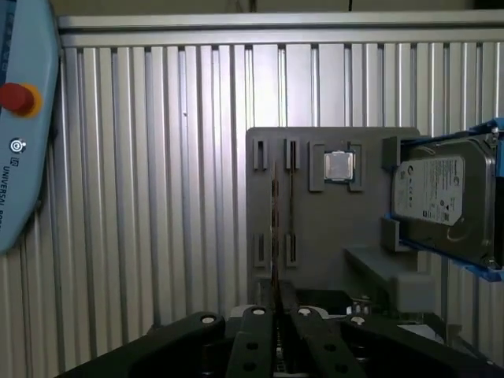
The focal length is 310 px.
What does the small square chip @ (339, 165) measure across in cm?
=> 3.3
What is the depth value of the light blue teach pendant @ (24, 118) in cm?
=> 33.4
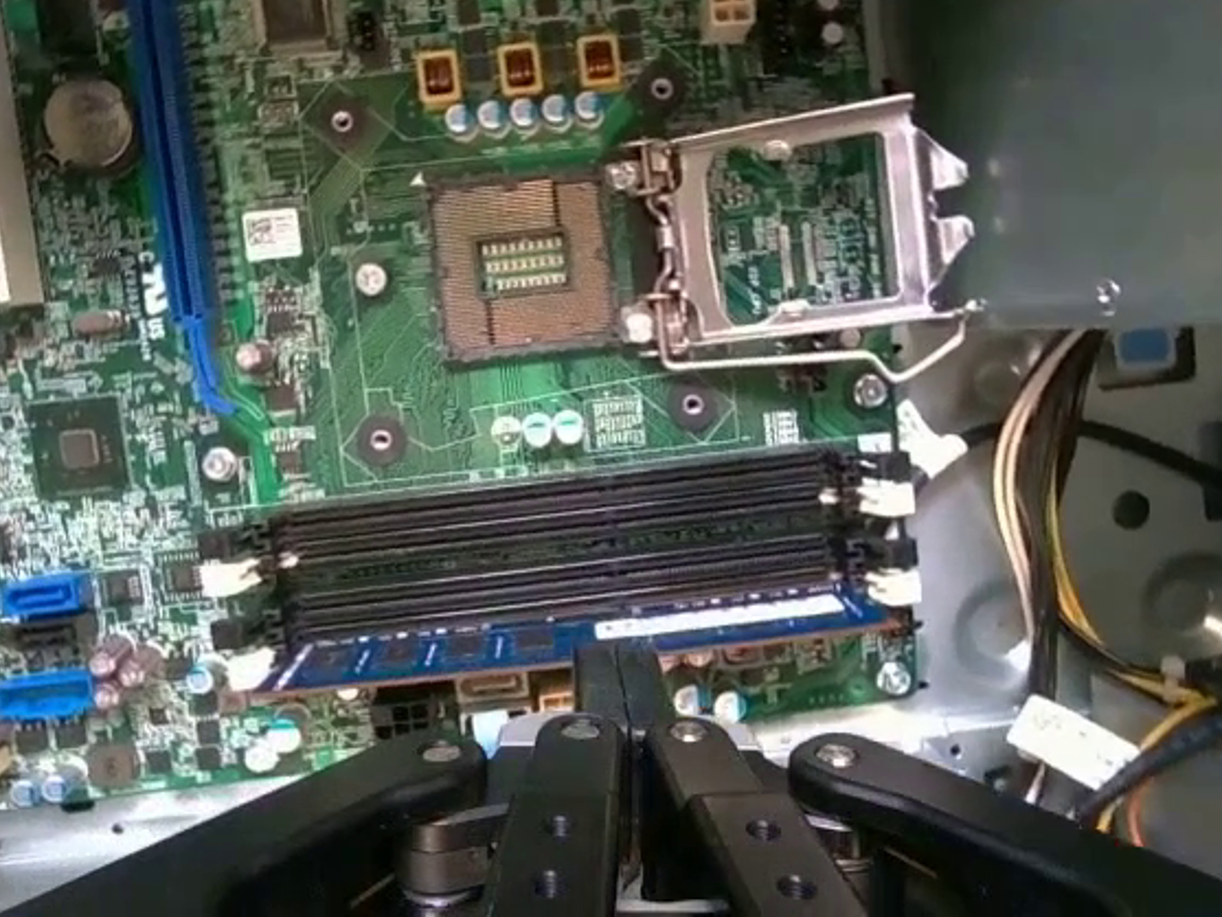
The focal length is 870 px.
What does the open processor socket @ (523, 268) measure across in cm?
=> 4.0
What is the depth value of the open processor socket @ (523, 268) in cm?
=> 20.6
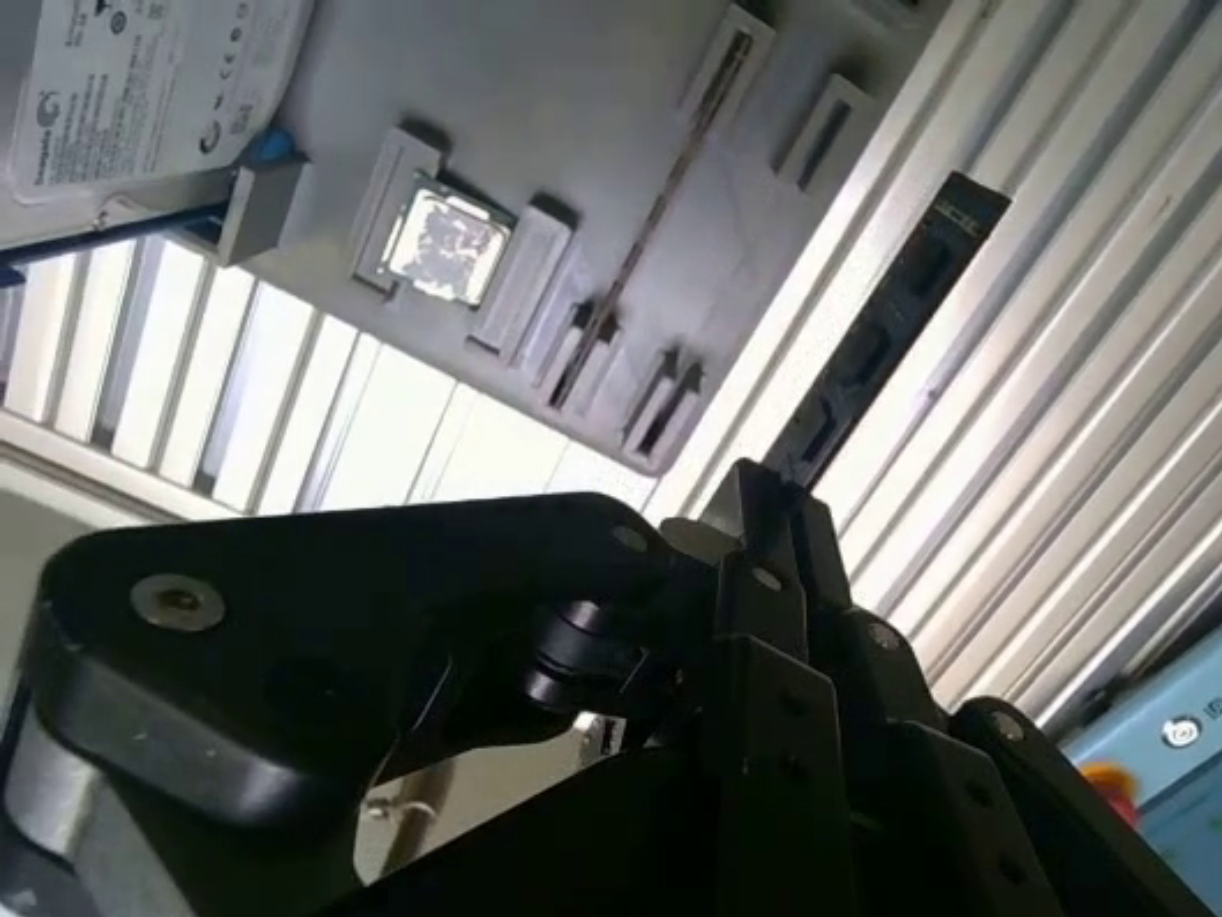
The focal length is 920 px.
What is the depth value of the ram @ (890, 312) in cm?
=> 14.2
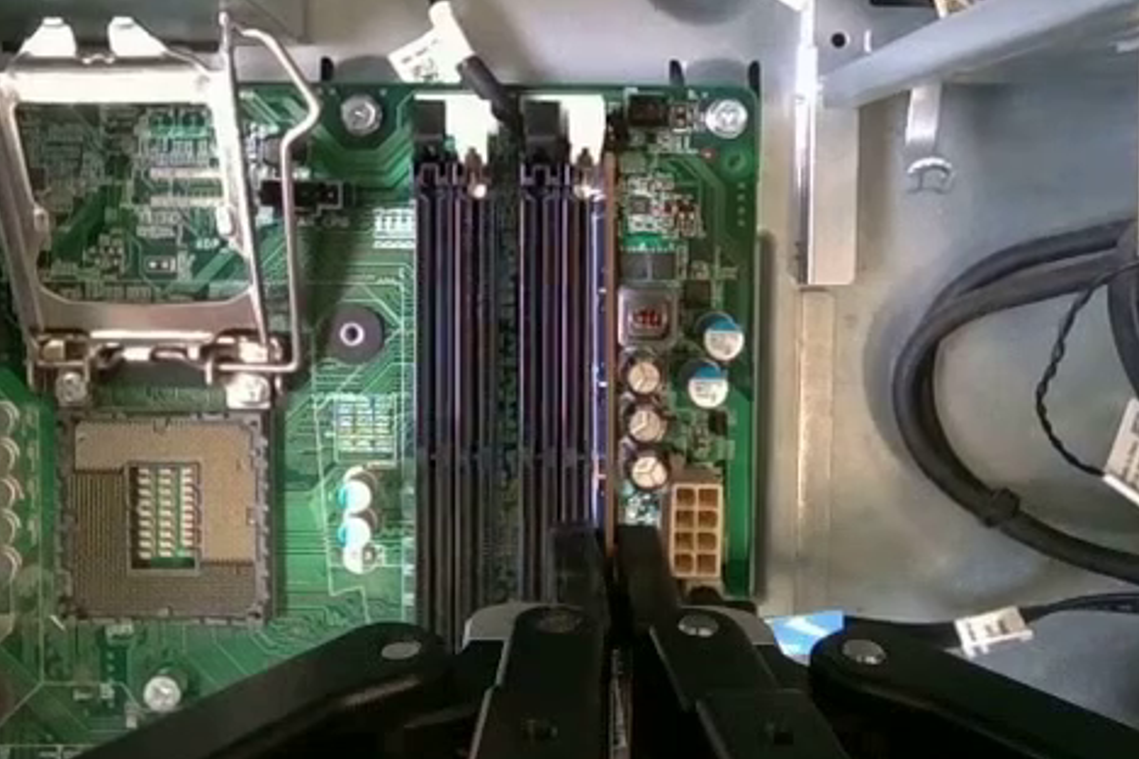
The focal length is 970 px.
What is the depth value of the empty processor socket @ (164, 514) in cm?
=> 19.2
